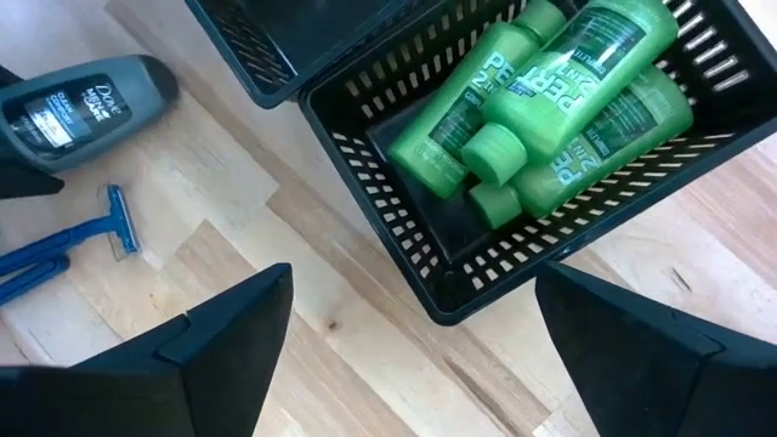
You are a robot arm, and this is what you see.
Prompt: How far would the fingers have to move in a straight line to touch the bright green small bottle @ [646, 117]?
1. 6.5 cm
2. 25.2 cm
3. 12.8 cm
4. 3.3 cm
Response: 3.

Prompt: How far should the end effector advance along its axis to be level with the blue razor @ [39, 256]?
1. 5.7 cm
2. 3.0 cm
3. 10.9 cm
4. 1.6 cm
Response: 3.

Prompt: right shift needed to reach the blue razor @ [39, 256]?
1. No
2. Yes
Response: 1.

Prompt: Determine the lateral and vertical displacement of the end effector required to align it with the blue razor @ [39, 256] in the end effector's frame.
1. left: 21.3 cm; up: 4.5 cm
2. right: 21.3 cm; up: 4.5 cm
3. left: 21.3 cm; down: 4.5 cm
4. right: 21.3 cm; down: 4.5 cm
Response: 3.

